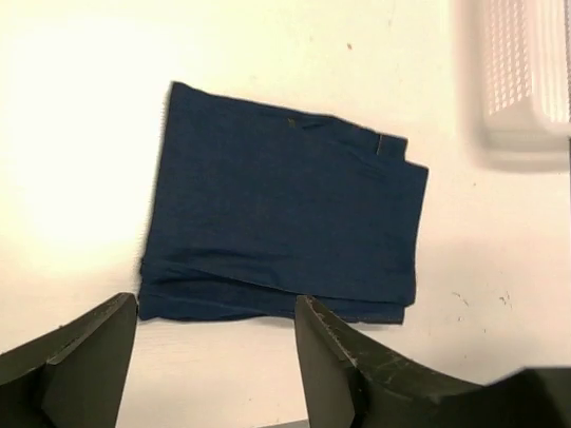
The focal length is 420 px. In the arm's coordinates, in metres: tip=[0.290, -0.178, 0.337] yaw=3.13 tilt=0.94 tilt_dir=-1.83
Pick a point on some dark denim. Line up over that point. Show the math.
Dark denim: pixel (282, 205)
Going straight down, the gripper lands at: (133, 275)
Offset right in the picture ≈ 0.172 m
Offset up in the picture ≈ 0.083 m
Picture right, in the arm's axes = (cos(yaw), sin(yaw)) = (cos(3.13), sin(3.13)) = (-1.000, 0.012)
Picture up, in the arm's axes = (-sin(yaw), cos(yaw)) = (-0.012, -1.000)
Move = offset right × picture right + offset up × picture up = 0.172 × (-1.000, 0.012) + 0.083 × (-0.012, -1.000) = (-0.173, -0.081) m
Goal = tip + move = (0.290, -0.178) + (-0.173, -0.081) = (0.117, -0.259) m
Distance to move = √((-0.173)² + (-0.081)²) = 0.191 m
Lined up already (within 0.02 m)? 0.191 ≥ 0.02, so no
